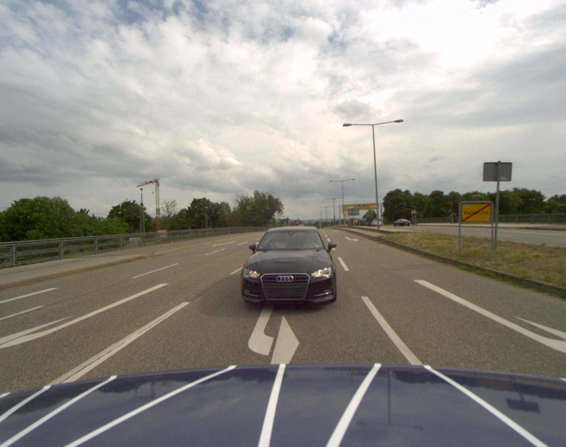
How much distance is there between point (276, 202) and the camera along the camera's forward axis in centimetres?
7274

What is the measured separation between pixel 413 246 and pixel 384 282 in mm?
7037

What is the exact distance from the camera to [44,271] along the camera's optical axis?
11.1 metres

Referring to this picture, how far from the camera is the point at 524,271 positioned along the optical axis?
699cm

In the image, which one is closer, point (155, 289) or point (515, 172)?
point (155, 289)

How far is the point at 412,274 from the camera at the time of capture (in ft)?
26.7

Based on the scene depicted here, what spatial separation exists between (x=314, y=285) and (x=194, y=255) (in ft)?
39.9

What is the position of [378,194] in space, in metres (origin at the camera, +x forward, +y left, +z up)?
(26.60, -9.05, 2.77)

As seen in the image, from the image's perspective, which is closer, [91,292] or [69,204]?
[91,292]

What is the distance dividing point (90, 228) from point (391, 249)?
7446 centimetres

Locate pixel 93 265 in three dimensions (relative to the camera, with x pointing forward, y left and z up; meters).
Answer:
(12.25, 8.25, -1.84)

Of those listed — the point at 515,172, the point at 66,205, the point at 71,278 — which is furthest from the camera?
the point at 66,205

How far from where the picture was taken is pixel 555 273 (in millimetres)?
6443

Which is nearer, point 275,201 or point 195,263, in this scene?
point 195,263

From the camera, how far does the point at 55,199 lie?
2718 inches

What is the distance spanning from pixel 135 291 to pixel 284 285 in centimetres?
492

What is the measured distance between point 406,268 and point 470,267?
1.75 metres

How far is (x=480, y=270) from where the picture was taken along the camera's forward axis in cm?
759

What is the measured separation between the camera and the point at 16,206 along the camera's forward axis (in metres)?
78.4

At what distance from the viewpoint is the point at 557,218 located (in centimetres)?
2655

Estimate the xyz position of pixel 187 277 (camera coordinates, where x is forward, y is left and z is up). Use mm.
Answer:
(9066, 3064, -1741)

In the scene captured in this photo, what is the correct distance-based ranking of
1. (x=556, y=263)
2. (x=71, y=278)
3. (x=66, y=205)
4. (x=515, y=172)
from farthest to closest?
(x=66, y=205), (x=71, y=278), (x=515, y=172), (x=556, y=263)

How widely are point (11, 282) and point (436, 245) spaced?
16009 millimetres
